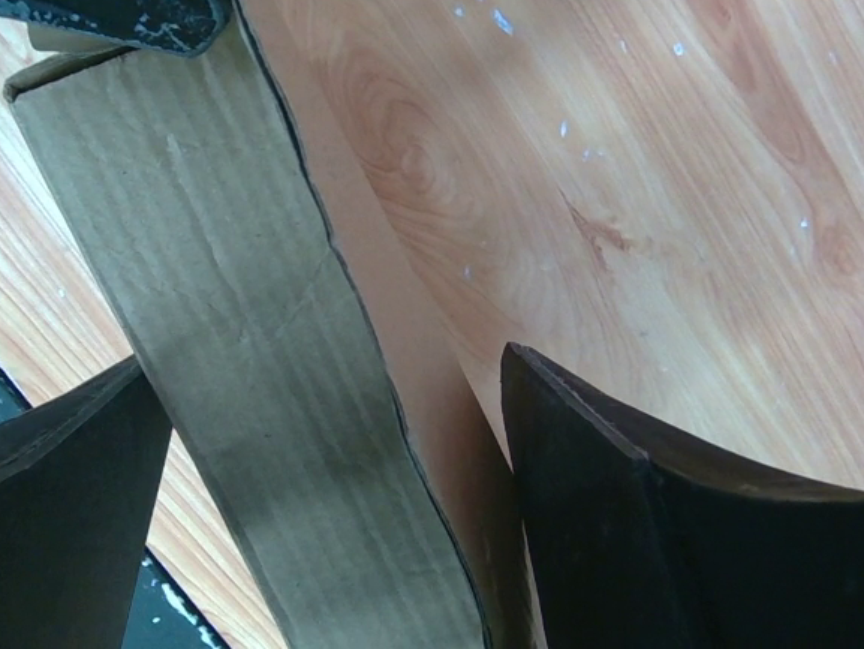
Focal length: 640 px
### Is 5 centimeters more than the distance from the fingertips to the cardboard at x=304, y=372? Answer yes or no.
Yes

